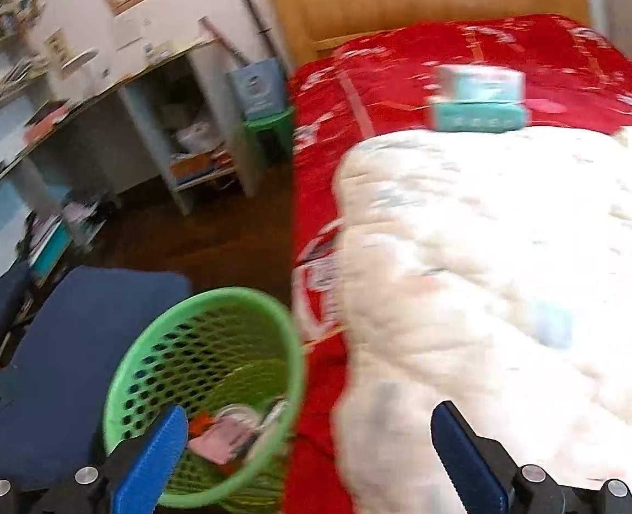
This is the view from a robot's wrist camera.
Input: The surface at (381, 333) closer than 20 inches to the lens?
Output: yes
Input: Work out how far the surface at (313, 434) is from the surface at (381, 333).
Output: Straight line: 4.0 inches.
Input: From this vantage point, how far off is the surface at (277, 91)?
Output: The camera is 59.2 inches from the surface at (277, 91).
Input: Would you say the surface at (446, 205) or the surface at (69, 242) is farther from the camera?
Output: The farther one is the surface at (69, 242).
Input: For this image, determine the depth of the surface at (499, 227).
Output: Its depth is about 10.1 inches.
